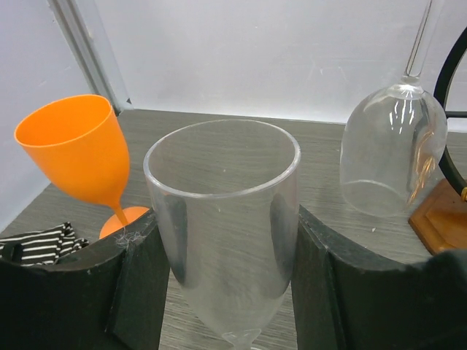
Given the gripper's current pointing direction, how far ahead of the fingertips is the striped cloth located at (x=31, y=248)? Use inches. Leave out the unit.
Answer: 2.5
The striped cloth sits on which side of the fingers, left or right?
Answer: left
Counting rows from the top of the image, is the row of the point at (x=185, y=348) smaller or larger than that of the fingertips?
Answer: larger
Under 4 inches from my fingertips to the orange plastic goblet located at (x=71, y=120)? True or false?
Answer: false
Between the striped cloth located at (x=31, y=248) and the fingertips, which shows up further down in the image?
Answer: the striped cloth located at (x=31, y=248)
